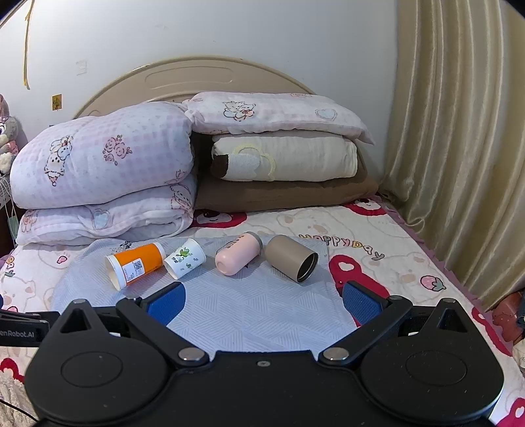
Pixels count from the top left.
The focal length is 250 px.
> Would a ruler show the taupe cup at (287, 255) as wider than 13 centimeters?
no
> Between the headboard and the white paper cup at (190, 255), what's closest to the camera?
white paper cup
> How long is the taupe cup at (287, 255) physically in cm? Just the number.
11.9
